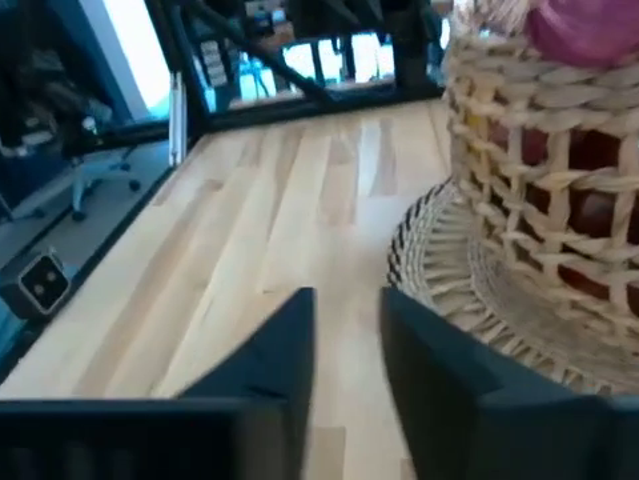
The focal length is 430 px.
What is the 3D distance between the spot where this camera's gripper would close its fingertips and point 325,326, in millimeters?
220

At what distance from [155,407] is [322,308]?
1.009 feet

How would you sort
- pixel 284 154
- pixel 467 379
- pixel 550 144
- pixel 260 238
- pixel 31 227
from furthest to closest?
1. pixel 31 227
2. pixel 284 154
3. pixel 260 238
4. pixel 550 144
5. pixel 467 379

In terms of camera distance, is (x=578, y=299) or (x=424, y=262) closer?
(x=578, y=299)

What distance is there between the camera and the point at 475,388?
0.197 ft

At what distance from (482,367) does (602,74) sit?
0.132 m

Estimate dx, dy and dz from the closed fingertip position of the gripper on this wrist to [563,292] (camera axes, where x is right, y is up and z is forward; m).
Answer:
(0.107, -0.006, 0.098)

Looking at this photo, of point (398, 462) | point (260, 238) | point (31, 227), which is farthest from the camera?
point (31, 227)

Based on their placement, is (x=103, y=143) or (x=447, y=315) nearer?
(x=447, y=315)

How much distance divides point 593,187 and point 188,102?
0.632 meters

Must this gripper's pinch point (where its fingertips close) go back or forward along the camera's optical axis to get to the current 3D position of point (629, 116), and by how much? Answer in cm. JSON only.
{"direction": "forward", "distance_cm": 3.6}

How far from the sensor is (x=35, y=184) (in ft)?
8.105

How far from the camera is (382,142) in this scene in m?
0.566

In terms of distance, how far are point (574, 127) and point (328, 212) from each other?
30.4 centimetres

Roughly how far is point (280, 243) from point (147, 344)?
151mm

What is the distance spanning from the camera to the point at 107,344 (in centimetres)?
35.3

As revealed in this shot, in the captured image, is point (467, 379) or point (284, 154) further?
point (284, 154)

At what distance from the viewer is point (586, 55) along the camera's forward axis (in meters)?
0.128

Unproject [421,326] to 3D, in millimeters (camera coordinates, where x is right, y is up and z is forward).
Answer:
(19, -16, 82)

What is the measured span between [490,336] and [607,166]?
146 mm

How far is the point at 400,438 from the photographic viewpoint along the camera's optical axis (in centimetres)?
24.3

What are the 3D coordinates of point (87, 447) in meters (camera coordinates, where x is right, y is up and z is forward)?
(-0.019, -0.017, 0.036)

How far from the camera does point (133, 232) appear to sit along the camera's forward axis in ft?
1.648

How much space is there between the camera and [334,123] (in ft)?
2.139

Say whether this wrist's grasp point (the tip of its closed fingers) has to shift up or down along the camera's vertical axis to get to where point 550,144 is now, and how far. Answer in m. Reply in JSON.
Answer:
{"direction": "up", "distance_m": 0.057}

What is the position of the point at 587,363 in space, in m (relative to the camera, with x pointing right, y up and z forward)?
(0.155, -0.071, 0.250)

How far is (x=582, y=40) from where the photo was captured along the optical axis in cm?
12.5
